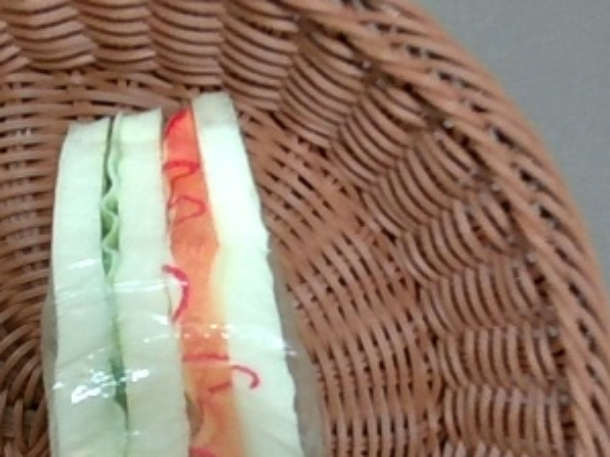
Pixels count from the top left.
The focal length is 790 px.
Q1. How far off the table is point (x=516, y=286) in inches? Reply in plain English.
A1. Its height is 1.9in.

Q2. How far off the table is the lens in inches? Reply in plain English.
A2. The camera is at 10.0in.

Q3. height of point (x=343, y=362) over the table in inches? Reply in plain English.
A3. Its height is 0.7in.

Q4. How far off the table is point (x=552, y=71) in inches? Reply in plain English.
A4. It's 0.0in up.

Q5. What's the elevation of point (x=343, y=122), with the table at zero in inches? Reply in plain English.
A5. It's 1.1in up.

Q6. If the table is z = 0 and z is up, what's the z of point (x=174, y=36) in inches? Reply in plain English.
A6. Its height is 1.2in.

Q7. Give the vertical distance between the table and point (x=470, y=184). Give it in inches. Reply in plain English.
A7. It's 1.9in up.

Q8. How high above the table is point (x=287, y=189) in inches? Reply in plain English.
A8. It's 0.6in up.

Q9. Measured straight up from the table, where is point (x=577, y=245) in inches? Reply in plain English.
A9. It's 2.4in up.

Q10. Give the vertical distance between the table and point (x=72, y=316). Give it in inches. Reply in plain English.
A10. Its height is 3.4in.

